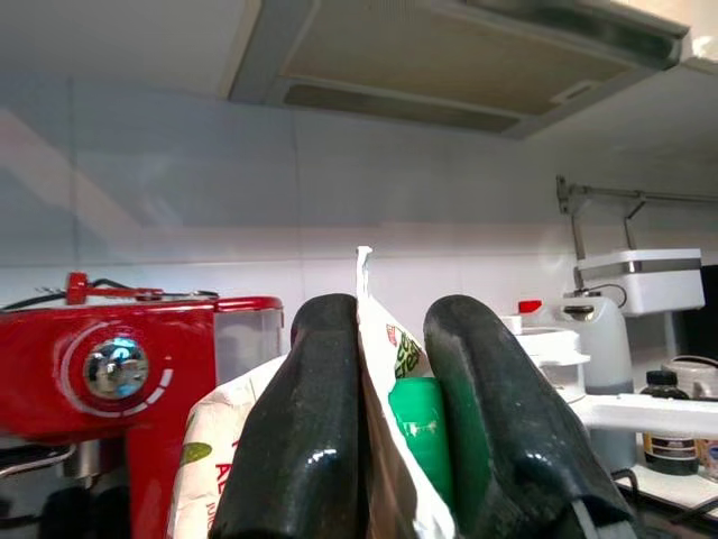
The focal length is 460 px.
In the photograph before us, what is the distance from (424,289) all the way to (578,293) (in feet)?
1.138

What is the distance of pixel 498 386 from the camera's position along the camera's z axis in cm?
6.3

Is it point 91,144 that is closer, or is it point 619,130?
point 91,144

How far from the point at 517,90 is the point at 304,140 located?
0.346 metres

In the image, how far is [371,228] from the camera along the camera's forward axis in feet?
2.512

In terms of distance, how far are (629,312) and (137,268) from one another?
0.831m

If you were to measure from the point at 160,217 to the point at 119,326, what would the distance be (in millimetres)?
280

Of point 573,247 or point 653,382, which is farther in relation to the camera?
point 573,247

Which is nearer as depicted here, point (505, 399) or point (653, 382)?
point (505, 399)

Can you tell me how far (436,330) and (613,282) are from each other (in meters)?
0.904

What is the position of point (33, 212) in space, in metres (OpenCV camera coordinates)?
(-0.400, -0.069, 0.554)

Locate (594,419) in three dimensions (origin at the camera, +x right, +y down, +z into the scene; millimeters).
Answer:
(275, 176, 529)

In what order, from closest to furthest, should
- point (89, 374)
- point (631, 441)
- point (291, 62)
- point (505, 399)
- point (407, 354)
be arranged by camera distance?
point (505, 399), point (407, 354), point (89, 374), point (291, 62), point (631, 441)

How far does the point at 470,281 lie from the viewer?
2.750 ft

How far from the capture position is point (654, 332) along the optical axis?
103.3 cm

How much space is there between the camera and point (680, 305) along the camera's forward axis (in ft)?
2.870

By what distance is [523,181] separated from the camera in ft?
3.011

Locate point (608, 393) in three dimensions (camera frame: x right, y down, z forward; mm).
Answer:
(368, 184, 666)

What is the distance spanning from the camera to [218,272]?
64.2cm

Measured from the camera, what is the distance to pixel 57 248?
0.561 m

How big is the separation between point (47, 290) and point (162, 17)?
0.347 meters

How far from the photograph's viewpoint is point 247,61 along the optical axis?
0.563 meters

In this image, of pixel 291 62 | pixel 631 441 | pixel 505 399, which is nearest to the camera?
pixel 505 399
